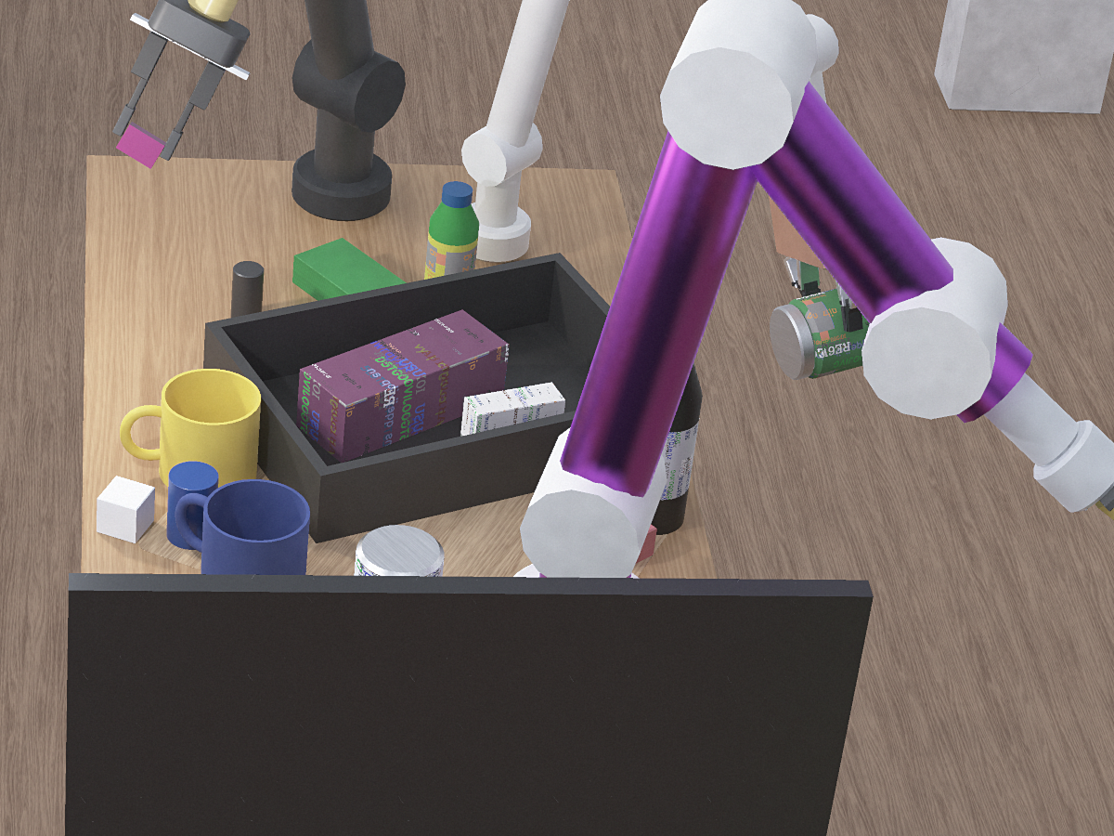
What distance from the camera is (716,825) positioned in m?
2.47

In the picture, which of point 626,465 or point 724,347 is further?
point 724,347

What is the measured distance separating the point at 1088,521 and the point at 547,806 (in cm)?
234.6

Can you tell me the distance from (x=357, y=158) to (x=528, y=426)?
20.06 inches

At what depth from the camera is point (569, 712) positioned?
7.822 feet

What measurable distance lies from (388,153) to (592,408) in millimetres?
2752

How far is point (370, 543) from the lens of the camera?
2675mm

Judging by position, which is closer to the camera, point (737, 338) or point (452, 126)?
point (737, 338)

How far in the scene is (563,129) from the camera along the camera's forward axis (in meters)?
5.44

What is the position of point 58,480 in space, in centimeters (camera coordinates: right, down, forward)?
(-70.1, 8.8, 447.6)

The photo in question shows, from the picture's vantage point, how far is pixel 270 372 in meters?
3.04

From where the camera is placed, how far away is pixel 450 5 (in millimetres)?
5777

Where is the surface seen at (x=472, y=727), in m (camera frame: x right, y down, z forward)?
(-0.064, 0.232, 2.382)

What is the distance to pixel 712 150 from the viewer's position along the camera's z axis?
7.968 ft

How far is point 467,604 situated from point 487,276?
0.84 metres

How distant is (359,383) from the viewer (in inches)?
115.86

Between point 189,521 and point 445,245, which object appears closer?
point 189,521
